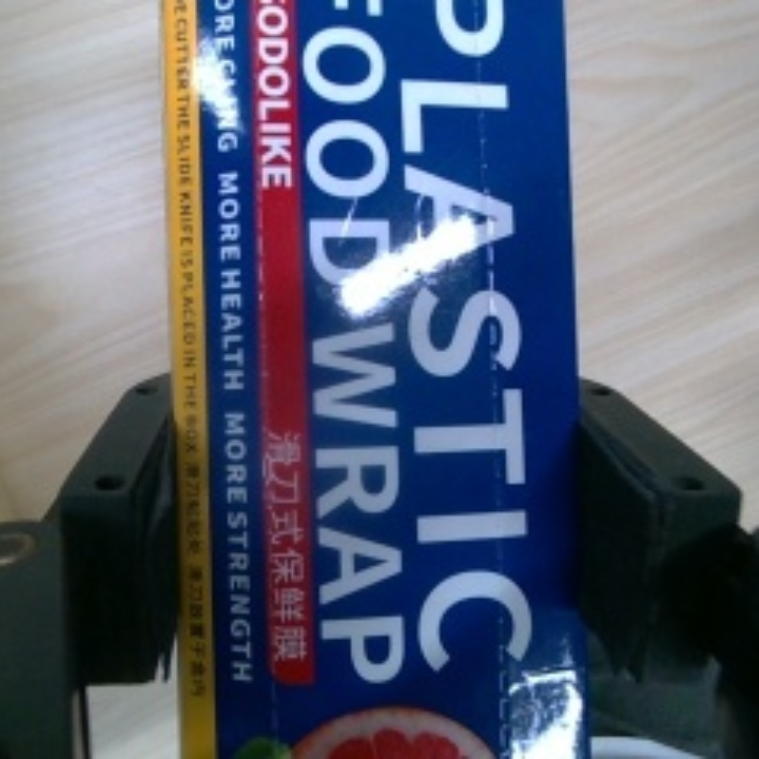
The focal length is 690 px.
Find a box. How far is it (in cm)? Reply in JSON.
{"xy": [368, 188], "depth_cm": 8.7}
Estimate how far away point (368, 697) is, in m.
0.083
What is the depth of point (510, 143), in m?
0.089
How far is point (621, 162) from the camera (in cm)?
33.3
